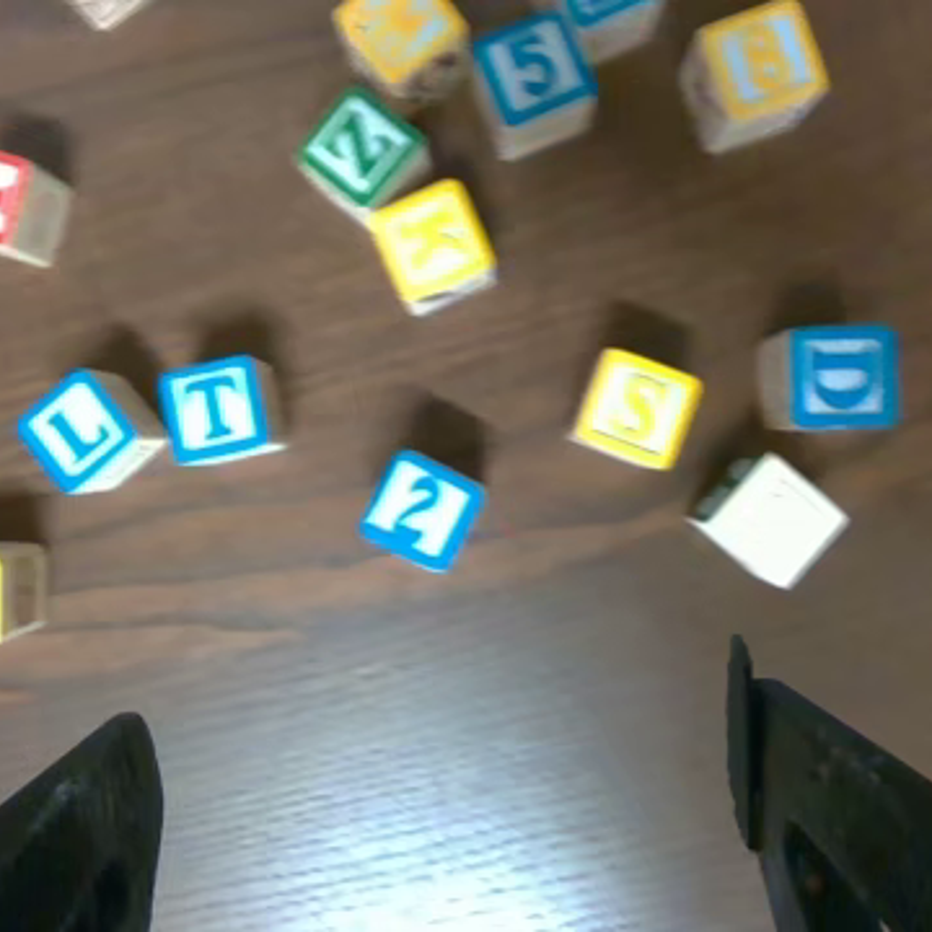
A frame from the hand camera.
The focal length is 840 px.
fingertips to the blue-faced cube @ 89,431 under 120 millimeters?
no
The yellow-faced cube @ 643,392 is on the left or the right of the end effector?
The yellow-faced cube @ 643,392? right.
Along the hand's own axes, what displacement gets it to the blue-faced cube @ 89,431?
The gripper should go 109 millimeters to the left, 32 millimeters down and 176 millimeters forward.
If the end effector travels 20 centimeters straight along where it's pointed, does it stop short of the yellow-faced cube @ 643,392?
no
